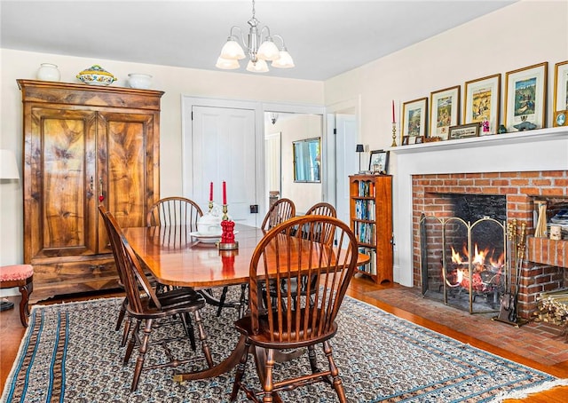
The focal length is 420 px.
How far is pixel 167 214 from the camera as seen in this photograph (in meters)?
4.84

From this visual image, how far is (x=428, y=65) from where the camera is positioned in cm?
408

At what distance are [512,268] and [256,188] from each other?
3131 millimetres

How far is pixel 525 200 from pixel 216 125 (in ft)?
11.4

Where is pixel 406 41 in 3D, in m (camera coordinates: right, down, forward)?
(1.20, -1.57, 4.12)

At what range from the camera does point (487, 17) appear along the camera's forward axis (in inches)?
136

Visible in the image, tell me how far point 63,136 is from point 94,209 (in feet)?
2.51

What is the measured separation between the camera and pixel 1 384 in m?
2.27

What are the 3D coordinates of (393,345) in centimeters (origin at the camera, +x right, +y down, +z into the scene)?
(72, 95, 276)

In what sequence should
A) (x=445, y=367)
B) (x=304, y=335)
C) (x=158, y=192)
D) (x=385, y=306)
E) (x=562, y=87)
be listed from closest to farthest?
1. (x=304, y=335)
2. (x=445, y=367)
3. (x=562, y=87)
4. (x=385, y=306)
5. (x=158, y=192)

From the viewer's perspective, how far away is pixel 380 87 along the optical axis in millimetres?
4723

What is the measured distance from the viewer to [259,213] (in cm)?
547

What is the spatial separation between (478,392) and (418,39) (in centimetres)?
322

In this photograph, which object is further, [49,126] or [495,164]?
[49,126]

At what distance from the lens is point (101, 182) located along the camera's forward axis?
4195mm

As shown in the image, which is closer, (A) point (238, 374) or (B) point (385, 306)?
(A) point (238, 374)

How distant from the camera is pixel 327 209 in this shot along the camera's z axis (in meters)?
3.30

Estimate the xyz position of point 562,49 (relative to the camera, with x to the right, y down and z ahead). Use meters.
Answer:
(1.95, -1.06, 2.93)

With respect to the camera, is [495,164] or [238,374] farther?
[495,164]

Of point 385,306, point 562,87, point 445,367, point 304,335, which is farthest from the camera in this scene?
point 385,306

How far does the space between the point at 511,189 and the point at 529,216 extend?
0.81ft

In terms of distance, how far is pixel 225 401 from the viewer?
2.05 meters

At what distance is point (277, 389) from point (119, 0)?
115 inches
